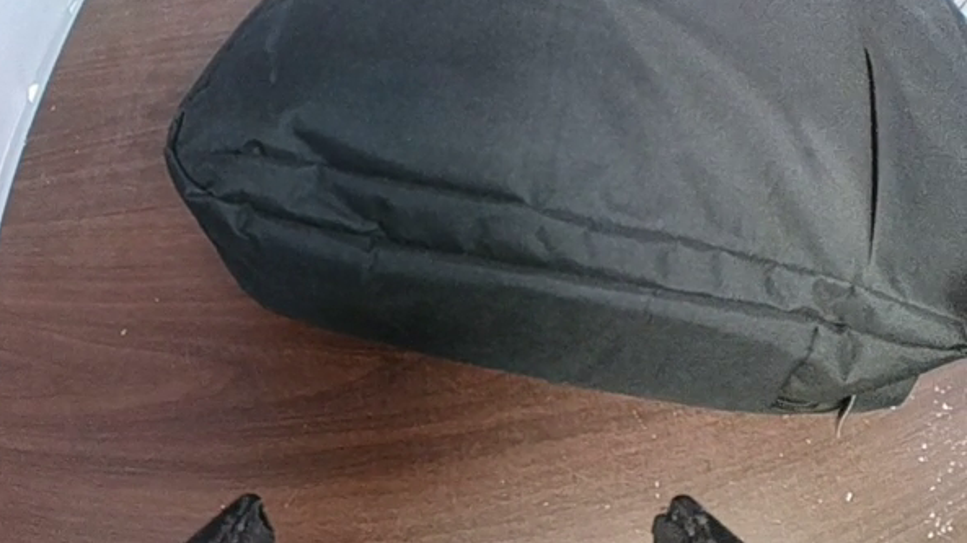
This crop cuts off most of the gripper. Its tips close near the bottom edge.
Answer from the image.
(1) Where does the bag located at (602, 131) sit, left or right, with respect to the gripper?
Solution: right
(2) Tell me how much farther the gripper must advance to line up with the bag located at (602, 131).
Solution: about 4.5 inches
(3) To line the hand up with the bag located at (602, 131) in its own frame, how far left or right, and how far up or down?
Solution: 1.8 inches right, 1.9 inches up
